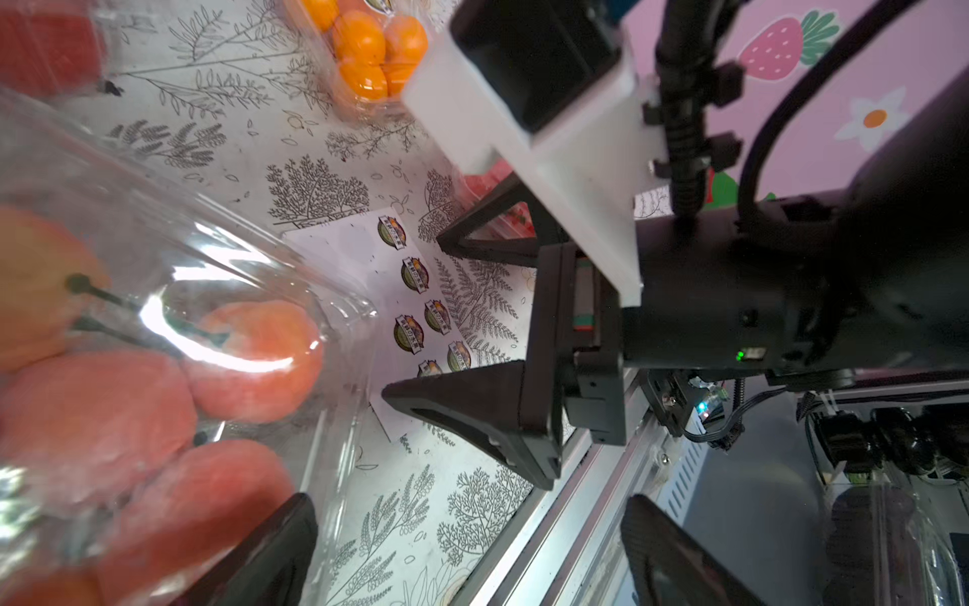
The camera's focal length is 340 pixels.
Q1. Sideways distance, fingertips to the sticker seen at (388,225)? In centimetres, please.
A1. 5.3 cm left, roughly.

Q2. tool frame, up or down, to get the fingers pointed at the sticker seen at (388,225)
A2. Shift up.

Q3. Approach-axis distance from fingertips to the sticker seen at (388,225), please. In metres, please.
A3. It's 0.153 m.

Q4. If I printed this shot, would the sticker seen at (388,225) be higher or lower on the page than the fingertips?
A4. In the shot, the sticker seen at (388,225) appears higher than the fingertips.

